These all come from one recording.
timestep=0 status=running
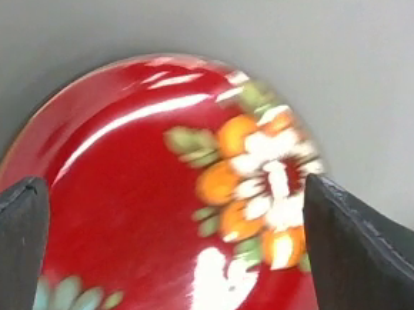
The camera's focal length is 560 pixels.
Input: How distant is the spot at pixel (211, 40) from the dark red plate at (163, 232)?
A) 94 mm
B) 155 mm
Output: A
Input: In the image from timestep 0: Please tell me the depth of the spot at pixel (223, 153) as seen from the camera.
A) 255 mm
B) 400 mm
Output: A
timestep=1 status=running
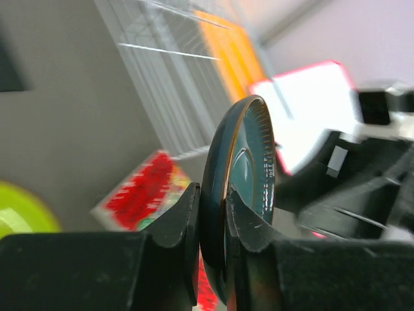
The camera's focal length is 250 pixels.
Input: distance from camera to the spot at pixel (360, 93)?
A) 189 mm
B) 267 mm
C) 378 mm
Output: B
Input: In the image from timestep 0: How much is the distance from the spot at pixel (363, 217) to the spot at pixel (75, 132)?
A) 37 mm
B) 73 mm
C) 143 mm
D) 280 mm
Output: C
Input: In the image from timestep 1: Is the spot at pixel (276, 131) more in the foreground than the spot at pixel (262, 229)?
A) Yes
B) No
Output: B
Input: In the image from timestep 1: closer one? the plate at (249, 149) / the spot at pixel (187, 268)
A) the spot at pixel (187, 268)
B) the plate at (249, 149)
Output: A
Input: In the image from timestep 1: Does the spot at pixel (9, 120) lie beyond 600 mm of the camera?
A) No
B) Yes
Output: A
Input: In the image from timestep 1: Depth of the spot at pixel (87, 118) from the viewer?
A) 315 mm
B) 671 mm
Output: A
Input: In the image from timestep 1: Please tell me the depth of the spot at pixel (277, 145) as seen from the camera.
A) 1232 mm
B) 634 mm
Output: B
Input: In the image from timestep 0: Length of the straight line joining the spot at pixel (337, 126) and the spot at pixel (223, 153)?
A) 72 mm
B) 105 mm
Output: A
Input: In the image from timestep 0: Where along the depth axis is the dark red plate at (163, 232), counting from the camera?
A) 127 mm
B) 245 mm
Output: B
